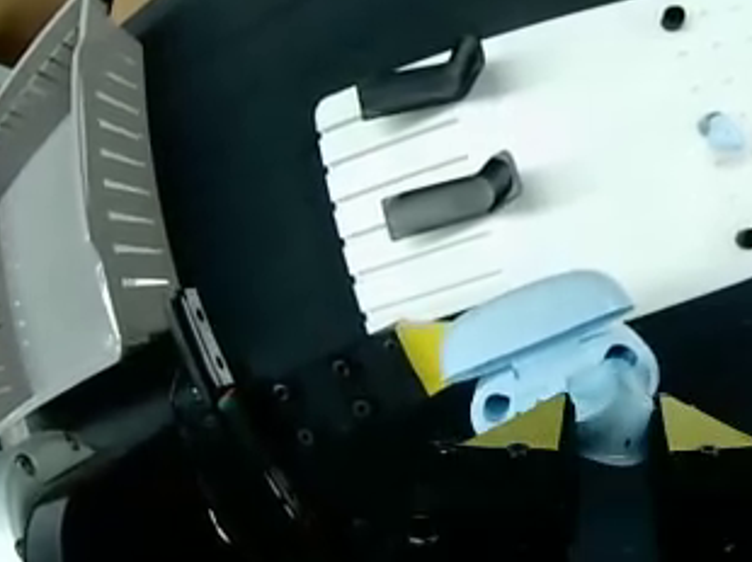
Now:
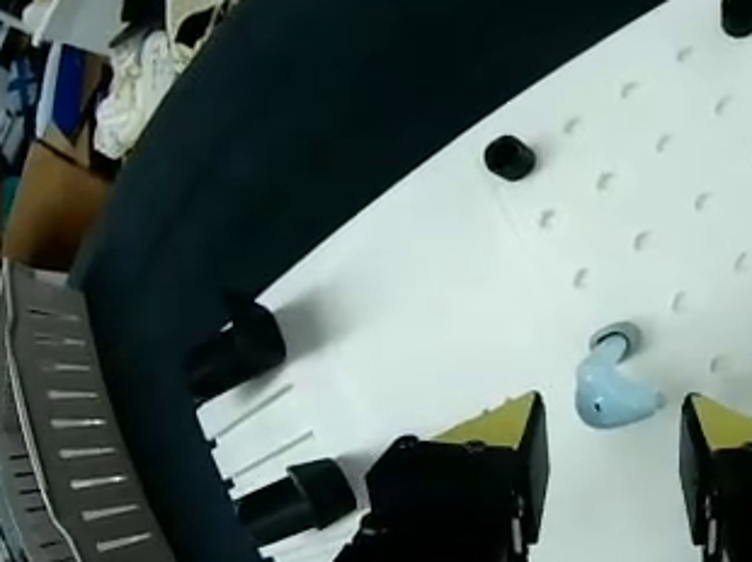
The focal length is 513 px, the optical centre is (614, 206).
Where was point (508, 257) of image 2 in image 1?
[656, 68]
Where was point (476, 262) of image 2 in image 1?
[636, 66]
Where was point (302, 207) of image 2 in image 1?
[491, 4]
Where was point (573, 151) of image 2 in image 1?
[702, 26]
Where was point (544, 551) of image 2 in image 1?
[634, 248]
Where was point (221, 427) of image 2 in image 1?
[352, 152]
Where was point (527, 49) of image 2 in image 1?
out of view
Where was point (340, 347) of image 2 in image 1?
[518, 97]
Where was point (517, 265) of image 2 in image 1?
[661, 73]
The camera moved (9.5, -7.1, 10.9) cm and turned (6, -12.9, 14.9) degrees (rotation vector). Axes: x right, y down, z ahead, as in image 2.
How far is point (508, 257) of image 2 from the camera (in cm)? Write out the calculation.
Same point in image 1: (656, 68)
Lens distortion: small
With the camera's turn undone = (656, 68) rotated by (-6, 12.9, -14.9) degrees = (742, 99)
Parallax in x = 742 - 508 = 234 px
Pixels from centre = 742 - 614 = 128 px
Depth = (focal length * move right - pixels from centre * move ahead) / parallax = (513 * 9.5 - 128 * 10.9) / 234 = (4873.5 - 1395.2) / 234 = 3478.3 / 234 = 14.9 cm
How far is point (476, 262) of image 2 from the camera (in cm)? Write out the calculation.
Same point in image 1: (636, 66)
Lens distortion: small
With the camera's turn undone = (636, 66) rotated by (-6, 12.9, -14.9) degrees = (721, 103)
Parallax in x = 721 - 476 = 245 px
Pixels from centre = 721 - 614 = 107 px
Depth = (focal length * move right - pixels from centre * move ahead) / parallax = (513 * 9.5 - 107 * 10.9) / 245 = (4873.5 - 1166.3) / 245 = 3707.2 / 245 = 15.1 cm
